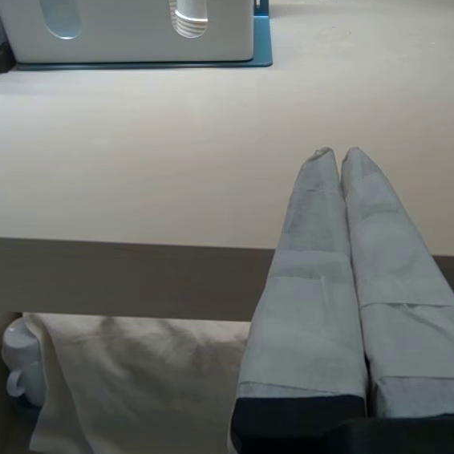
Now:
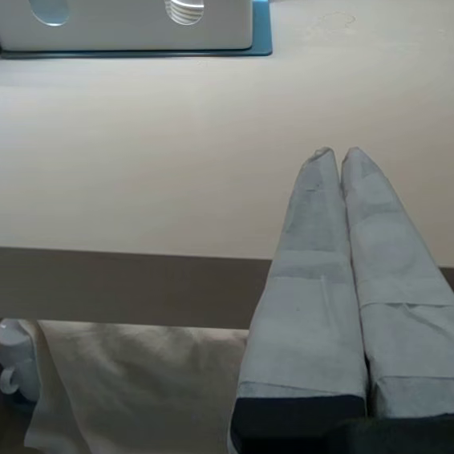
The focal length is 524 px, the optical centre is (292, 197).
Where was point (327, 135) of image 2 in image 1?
[327, 139]
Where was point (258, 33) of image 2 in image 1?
[259, 46]
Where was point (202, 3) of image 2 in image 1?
[206, 17]
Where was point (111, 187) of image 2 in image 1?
[121, 185]
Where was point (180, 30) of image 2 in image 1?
[185, 43]
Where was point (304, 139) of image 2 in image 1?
[303, 142]
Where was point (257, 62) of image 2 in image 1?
[258, 72]
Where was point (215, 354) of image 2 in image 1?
[217, 356]
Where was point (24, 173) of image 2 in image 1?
[39, 173]
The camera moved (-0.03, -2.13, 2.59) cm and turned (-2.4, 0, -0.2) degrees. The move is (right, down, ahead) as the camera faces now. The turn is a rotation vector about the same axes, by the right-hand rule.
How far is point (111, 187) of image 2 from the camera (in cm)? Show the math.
In image 1: (121, 185)
Lens distortion: small
With the camera's turn undone = (121, 185) rotated by (2.4, 0, 0.2) degrees = (121, 162)
Parallax in y = 162 - 187 = -25 px
Pixels from centre = 162 - 197 = -35 px
Depth = (focal length * move down - pixels from centre * move ahead) / parallax = (524 * (-2.13) - (-35) * 2.59) / (-25) = (-1116.12 - (-90.65)) / (-25) = -1025.47 / (-25) = 41.0 cm
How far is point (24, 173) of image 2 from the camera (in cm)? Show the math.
In image 1: (39, 173)
Lens distortion: small
With the camera's turn undone = (39, 173) rotated by (2.4, 0, 0.2) degrees = (38, 150)
Parallax in y = 150 - 173 = -23 px
Pixels from centre = 150 - 197 = -47 px
Depth = (focal length * move down - pixels from centre * move ahead) / parallax = (524 * (-2.13) - (-47) * 2.59) / (-23) = (-1116.12 - (-121.73)) / (-23) = -994.39 / (-23) = 43.2 cm
